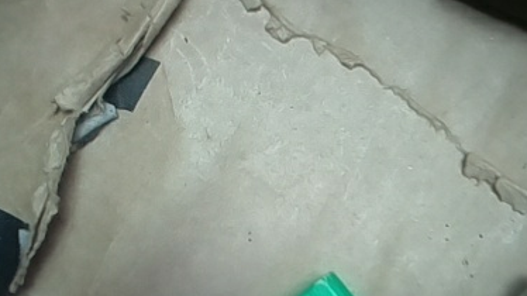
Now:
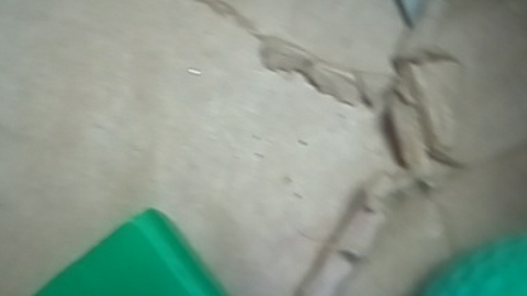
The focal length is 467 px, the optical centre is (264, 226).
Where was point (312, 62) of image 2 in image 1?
[498, 177]
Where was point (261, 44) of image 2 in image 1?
[462, 156]
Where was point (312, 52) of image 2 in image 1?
[499, 169]
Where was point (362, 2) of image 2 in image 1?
out of view
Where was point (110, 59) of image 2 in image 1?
[350, 149]
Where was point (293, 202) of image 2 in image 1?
[466, 279]
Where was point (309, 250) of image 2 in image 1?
out of view
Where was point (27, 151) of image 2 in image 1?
[280, 205]
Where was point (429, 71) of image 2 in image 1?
out of view
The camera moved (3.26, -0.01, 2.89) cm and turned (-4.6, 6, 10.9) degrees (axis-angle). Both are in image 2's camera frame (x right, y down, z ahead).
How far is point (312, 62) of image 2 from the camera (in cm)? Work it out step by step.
In image 1: (498, 177)
Lens distortion: small
With the camera's turn undone = (498, 177) rotated by (4.6, -6, -10.9) degrees = (427, 104)
Shift in x = 427 − 312 = 115 px
Pixels from centre = 427 − 264 = 163 px
Depth = (focal length × move right − pixels from centre × move ahead) ÷ shift = (467 × 3.26 − 163 × 2.89) ÷ 115 = (1522.42 − 471.07) ÷ 115 = 1051.35 ÷ 115 = 9.1 cm
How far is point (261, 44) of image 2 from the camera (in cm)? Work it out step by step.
In image 1: (462, 156)
Lens distortion: small
With the camera's turn undone = (462, 156) rotated by (4.6, -6, -10.9) degrees = (390, 89)
Shift in x = 390 − 261 = 129 px
Pixels from centre = 390 − 264 = 126 px
Depth = (focal length × move right − pixels from centre × move ahead) ÷ shift = (467 × 3.26 − 126 × 2.89) ÷ 129 = (1522.42 − 364.14) ÷ 129 = 1158.28 ÷ 129 = 9.0 cm
